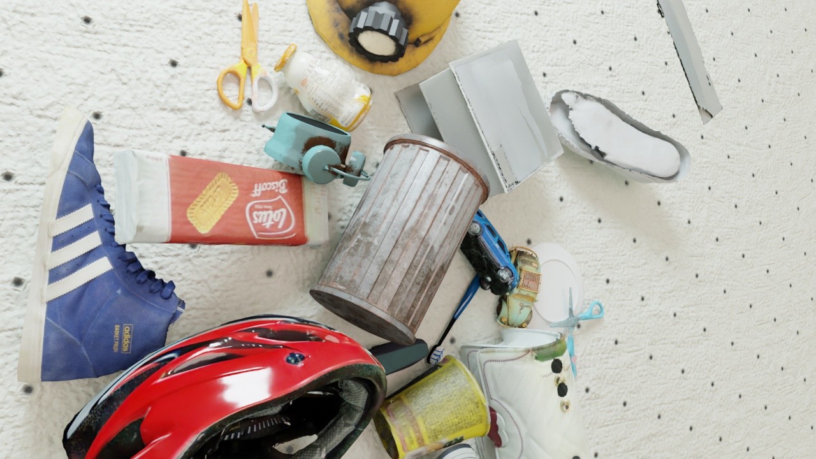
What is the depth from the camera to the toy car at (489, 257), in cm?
73.2
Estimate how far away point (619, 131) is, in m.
0.833
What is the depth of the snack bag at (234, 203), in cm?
55.5
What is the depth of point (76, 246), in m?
0.467
